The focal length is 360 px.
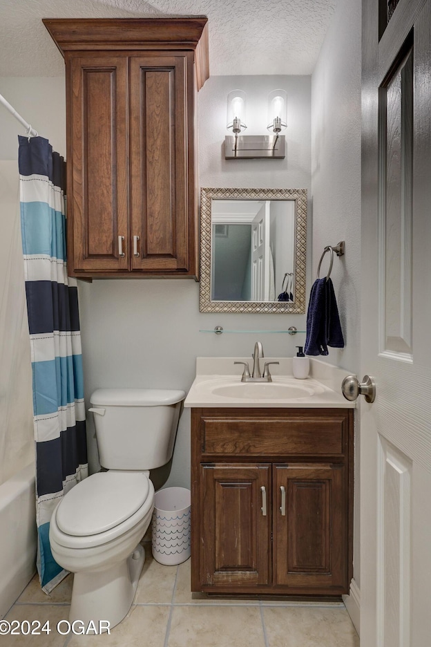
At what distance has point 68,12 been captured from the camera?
154cm

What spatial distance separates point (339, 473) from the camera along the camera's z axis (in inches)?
54.8

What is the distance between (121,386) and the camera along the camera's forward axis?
1972 mm

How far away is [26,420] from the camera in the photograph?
5.73 ft

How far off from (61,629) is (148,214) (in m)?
1.70

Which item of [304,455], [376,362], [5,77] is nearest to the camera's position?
[376,362]

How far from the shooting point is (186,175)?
5.40 feet

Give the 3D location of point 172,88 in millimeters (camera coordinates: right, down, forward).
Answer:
(-196, -1064, 1631)

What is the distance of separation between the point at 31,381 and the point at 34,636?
1.00 meters

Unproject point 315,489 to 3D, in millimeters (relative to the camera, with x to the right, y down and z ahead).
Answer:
(390, 649, 1393)

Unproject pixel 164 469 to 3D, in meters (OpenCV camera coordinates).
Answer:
(-0.28, 0.80, 1.97)

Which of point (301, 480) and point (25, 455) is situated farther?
point (25, 455)

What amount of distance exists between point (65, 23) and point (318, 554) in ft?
8.02

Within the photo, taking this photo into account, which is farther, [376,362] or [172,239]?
[172,239]

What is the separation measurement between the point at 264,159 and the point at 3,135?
1433 millimetres

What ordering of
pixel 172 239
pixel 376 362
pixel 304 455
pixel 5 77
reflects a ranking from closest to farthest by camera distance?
pixel 376 362, pixel 304 455, pixel 172 239, pixel 5 77

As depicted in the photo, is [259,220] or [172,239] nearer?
[172,239]

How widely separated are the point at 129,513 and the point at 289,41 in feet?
7.20

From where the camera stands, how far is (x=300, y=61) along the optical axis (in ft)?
6.12

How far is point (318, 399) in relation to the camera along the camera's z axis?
1420 millimetres

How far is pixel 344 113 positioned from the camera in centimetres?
148

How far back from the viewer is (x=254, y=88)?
1963mm

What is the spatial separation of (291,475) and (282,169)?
5.10 ft
